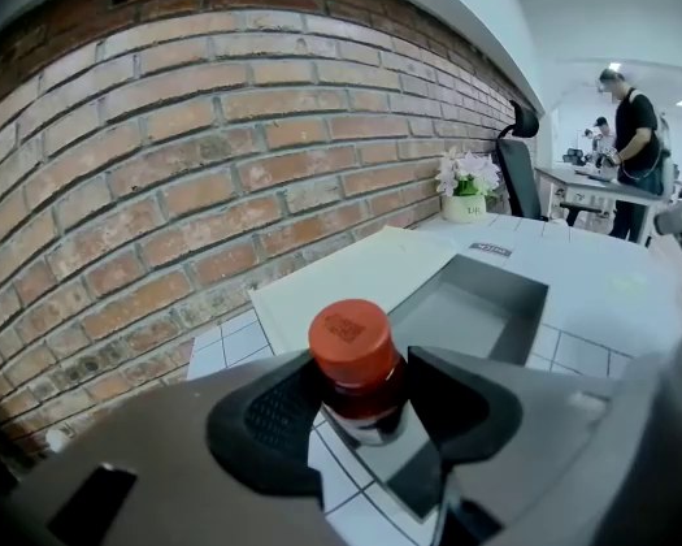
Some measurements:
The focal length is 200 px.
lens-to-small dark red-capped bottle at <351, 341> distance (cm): 6.7
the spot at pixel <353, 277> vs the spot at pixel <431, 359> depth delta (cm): 14.4
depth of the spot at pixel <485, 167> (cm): 36.9
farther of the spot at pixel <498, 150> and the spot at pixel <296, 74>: spot at pixel <498, 150>
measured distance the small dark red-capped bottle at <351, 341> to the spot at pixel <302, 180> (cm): 33.1
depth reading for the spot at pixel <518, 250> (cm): 30.5
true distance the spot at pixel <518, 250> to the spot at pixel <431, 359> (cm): 39.6
